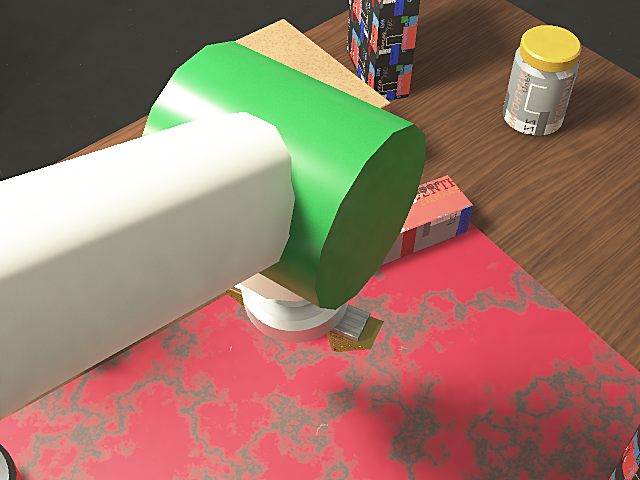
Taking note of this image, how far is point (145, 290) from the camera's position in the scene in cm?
33.9

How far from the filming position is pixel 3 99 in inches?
84.69

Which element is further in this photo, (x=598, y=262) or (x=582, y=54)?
(x=582, y=54)

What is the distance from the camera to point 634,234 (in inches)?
32.27

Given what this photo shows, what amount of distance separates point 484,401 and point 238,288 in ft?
0.75

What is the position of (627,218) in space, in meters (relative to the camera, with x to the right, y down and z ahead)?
(0.283, -0.020, 0.832)

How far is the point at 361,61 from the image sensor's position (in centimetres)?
93.6

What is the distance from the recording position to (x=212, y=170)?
0.38 meters

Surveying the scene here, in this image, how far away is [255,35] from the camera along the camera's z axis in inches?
33.99

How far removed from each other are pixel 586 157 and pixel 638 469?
1.244 feet

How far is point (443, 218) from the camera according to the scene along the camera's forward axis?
2.562 feet

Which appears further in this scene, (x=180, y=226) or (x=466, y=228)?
(x=466, y=228)

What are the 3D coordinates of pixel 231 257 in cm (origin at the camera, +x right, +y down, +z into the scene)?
(-3.7, 0.7, 38.1)

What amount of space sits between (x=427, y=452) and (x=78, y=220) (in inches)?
16.60

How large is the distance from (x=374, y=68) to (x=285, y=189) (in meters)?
0.51

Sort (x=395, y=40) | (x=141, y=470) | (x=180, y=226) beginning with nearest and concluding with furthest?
1. (x=180, y=226)
2. (x=141, y=470)
3. (x=395, y=40)

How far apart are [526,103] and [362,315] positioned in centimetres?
37.8

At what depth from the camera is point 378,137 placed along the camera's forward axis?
417 mm

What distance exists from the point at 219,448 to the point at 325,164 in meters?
0.33

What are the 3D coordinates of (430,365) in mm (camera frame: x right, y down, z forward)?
(88, 100, 722)

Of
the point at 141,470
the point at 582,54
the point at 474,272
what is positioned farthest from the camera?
the point at 582,54

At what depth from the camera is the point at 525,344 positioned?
737 millimetres
